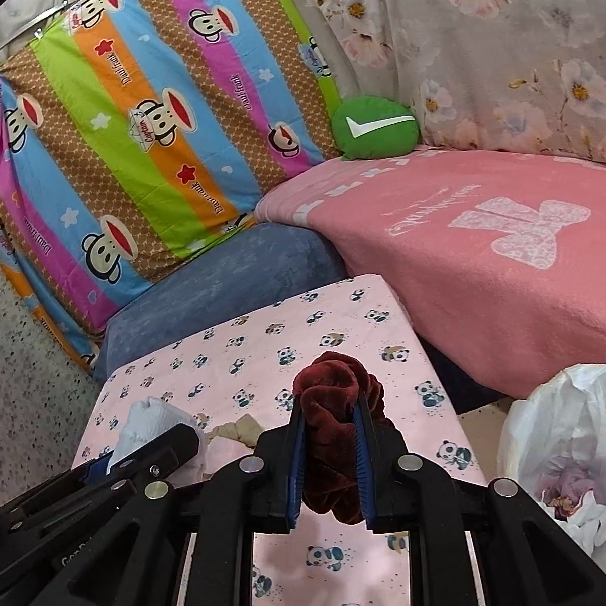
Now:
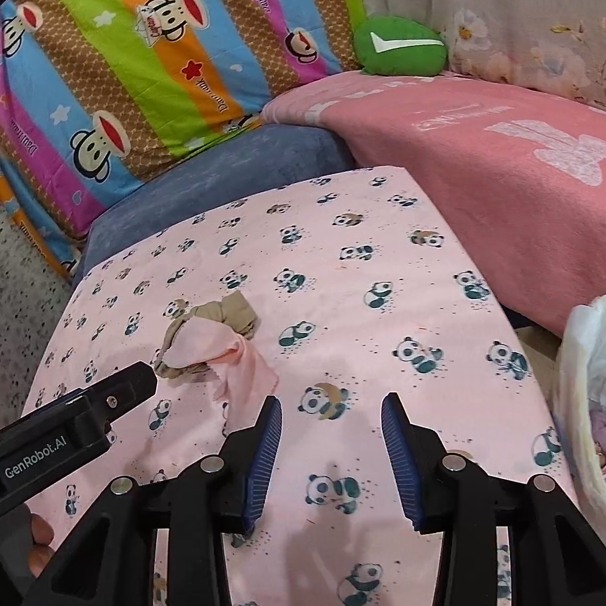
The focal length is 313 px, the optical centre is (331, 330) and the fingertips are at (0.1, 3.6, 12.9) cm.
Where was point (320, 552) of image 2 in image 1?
[316, 598]
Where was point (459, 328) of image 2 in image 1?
[416, 433]
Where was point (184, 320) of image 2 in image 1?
[209, 438]
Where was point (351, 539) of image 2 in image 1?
[338, 588]
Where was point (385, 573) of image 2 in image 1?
out of view
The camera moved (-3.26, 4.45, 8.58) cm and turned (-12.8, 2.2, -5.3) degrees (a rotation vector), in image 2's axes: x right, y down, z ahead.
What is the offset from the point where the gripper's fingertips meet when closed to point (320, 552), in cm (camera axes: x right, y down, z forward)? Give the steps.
Same point in image 1: (316, 598)
Lens distortion: too large to triangulate
Estimated depth ≈ 15.6 cm
Right of the camera ≈ -0.7 cm
Down from the camera ≈ 13.6 cm
Offset = (right, down, depth) − fingertips = (-0.7, 13.6, 15.6) − (0.1, 3.6, 12.9) = (-0.8, 10.0, 2.7) cm
Is that point where the fingertips would close? no
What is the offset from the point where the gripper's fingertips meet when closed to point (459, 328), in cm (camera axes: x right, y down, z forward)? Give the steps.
Same point in image 1: (416, 433)
Lens distortion: small
Without the rotation = (416, 433) rotated by (12.8, -2.2, 5.3) degrees = (393, 366)
Parallax in x = 393 − 459 = -66 px
Pixels from centre = 393 − 331 = 62 px
Depth = (focal length × move right − pixels from centre × move ahead) / parallax = (313 × (-3.26) − 62 × 8.58) / (-66) = (-1020.38 − 531.96) / (-66) = -1552.34 / (-66) = 23.5 cm
Right of the camera ≈ 10.2 cm
Down from the camera ≈ -0.2 cm
Offset = (right, down, depth) − fingertips = (10.2, -0.2, 23.5) − (0.1, 3.6, 12.9) = (10.1, -3.8, 10.6) cm
Is that point where the fingertips would close? no
